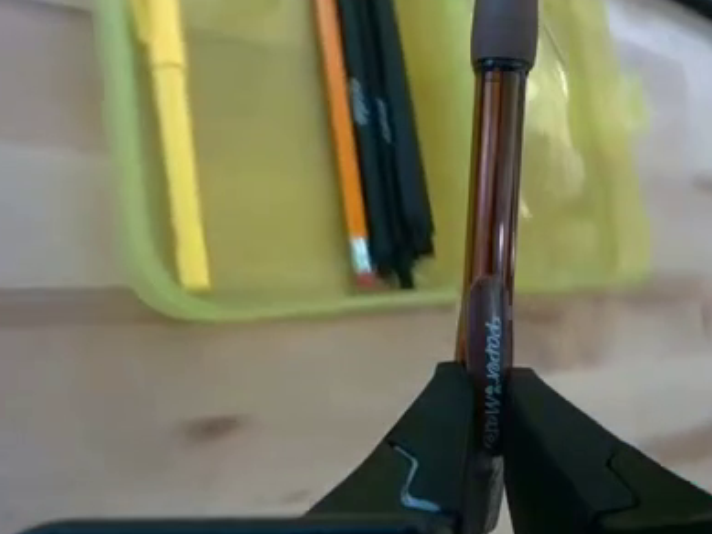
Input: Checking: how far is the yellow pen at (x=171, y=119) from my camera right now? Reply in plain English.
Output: I'd say 20.4 cm.
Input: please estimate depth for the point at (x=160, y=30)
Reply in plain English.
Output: Depth: 20.9 cm.
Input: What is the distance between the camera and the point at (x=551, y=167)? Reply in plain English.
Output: It's about 32.1 cm away.
